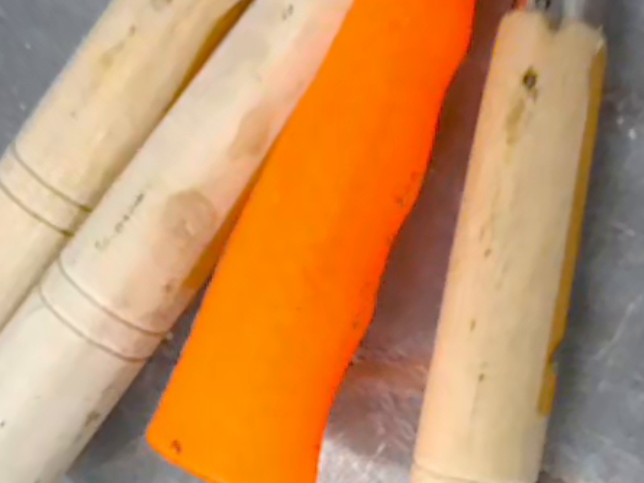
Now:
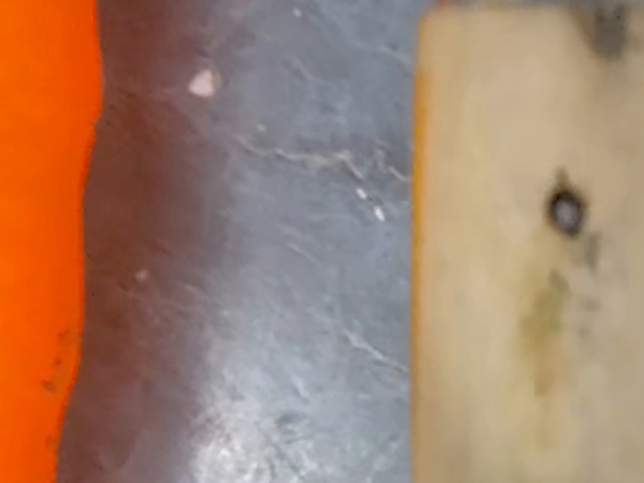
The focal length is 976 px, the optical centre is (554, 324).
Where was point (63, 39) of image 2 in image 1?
[451, 7]
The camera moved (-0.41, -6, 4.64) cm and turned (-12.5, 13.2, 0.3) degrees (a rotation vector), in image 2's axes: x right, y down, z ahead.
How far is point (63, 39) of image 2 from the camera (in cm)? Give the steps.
Same point in image 1: (451, 7)
Lens distortion: small, but non-square pixels can throw off triangulation
Estimated depth ≈ 10.4 cm
